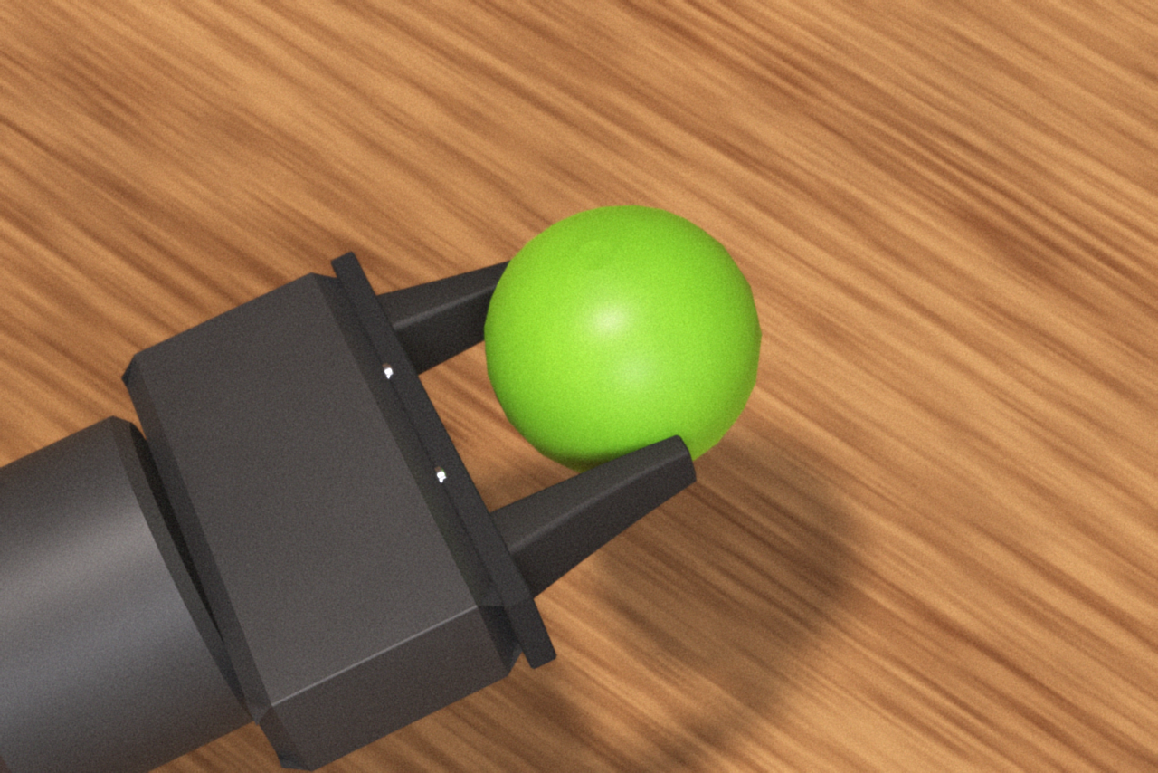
Q: Does pixel (402, 383) or pixel (943, 109) sit farther from the camera?
A: Pixel (943, 109)
Q: Does pixel (556, 477) or pixel (393, 672) sit farther from the camera?
A: Pixel (556, 477)
Q: Where along the depth axis is pixel (528, 378), counting from the camera? Roughly is fine. Don't use digits.
A: Forty-seven centimetres
Q: Is pixel (121, 433) nearer than 30 centimetres to the camera or not? True or false?
A: False
